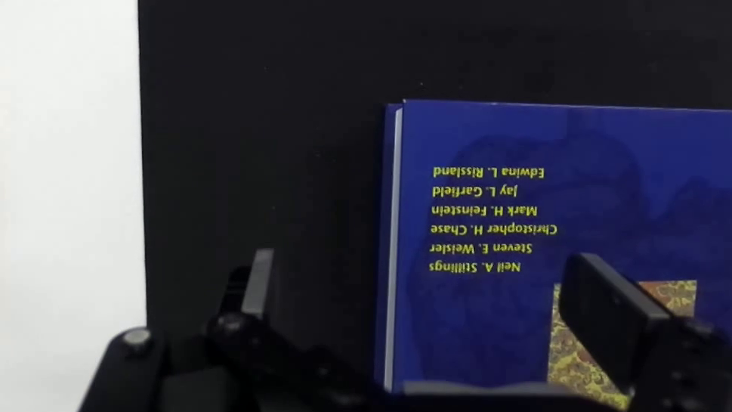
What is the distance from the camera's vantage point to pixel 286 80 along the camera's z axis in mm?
243

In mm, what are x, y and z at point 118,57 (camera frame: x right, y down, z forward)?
(-112, -68, 225)

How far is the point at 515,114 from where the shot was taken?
0.761 feet

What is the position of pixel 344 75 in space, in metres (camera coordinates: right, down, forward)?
(-0.011, -0.063, 0.249)

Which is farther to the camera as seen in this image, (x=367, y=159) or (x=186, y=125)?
(x=367, y=159)

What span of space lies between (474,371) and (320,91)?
14.8 cm

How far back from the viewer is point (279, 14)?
0.238 meters

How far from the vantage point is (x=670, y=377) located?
9.6 cm

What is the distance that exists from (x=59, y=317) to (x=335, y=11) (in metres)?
0.195

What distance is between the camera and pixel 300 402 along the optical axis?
85mm

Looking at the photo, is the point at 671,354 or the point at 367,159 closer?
the point at 671,354

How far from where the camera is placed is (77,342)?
23.7 centimetres

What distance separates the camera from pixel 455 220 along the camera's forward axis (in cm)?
23.1

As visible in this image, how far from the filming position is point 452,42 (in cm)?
25.9

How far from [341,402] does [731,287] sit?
255 millimetres

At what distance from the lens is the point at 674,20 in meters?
0.284

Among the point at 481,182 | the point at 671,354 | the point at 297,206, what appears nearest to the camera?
the point at 671,354

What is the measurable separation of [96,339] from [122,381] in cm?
17.4

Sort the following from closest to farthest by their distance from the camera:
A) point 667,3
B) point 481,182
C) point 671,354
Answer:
point 671,354, point 481,182, point 667,3

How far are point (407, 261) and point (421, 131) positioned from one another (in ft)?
0.186

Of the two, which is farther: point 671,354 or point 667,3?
point 667,3

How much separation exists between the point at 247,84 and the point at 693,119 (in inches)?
8.08

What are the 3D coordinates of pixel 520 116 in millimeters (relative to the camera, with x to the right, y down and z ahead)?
(66, -39, 233)
